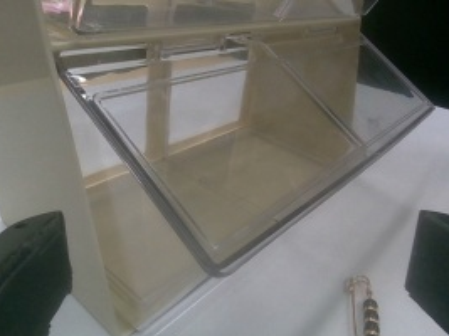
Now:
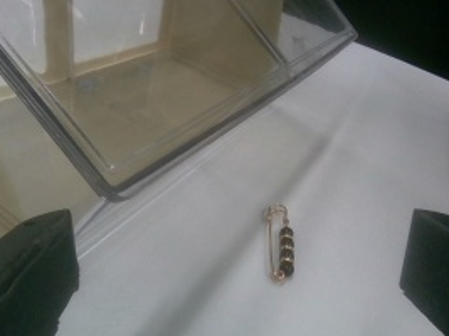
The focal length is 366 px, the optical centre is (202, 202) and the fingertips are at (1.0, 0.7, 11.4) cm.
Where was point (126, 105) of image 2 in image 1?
[213, 180]
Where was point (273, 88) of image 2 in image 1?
[351, 168]
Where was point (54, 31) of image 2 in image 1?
[153, 115]
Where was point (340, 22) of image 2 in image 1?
[416, 97]
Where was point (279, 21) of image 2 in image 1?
[353, 104]
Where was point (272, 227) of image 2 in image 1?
[355, 298]
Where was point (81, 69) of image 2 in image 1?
[175, 149]
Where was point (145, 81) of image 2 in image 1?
[227, 157]
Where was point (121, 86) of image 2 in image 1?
[208, 162]
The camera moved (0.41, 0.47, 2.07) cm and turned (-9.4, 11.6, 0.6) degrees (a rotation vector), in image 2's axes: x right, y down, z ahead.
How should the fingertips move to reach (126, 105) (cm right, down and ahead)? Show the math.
In image 1: (213, 180)
Lens distortion: small
Corrected for the turn = (213, 180) rotated by (9.4, -11.6, -0.6) degrees = (137, 118)
Disparity in y = 118 - 105 = 13 px
Pixels from centre = 118 - 202 = -84 px
Depth = (focal length * move down - pixels from centre * move ahead) / disparity = (366 * 0.47 - (-84) * 2.07) / 13 = (172.02 - (-173.88)) / 13 = 345.9 / 13 = 26.6 cm
Right of the camera = (x - centre x) * depth / focal length = (126 - 202) * 26.6 / 366 = -5.5 cm
Down from the camera = (y - centre y) * depth / focal length = (105 - 202) * 26.6 / 366 = -7.0 cm
Offset = (right, down, depth) - fingertips = (-5.5, -7.0, 26.6) - (1.0, 0.7, 11.4) = (-6.5, -7.7, 15.2) cm
Between the fingers? no
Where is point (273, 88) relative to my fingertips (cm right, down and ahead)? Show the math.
In image 1: (351, 168)
Lens distortion: small, but the shift is too small to rely on once the turn is undone
Estimated depth ~ 16.7 cm
Right of the camera = (x - centre x) * depth / focal length = (273 - 202) * 16.7 / 366 = 3.2 cm
Down from the camera = (y - centre y) * depth / focal length = (88 - 202) * 16.7 / 366 = -5.2 cm
Offset = (right, down, depth) - fingertips = (3.2, -5.2, 16.7) - (1.0, 0.7, 11.4) = (2.2, -5.9, 5.3) cm
Between the fingers? no
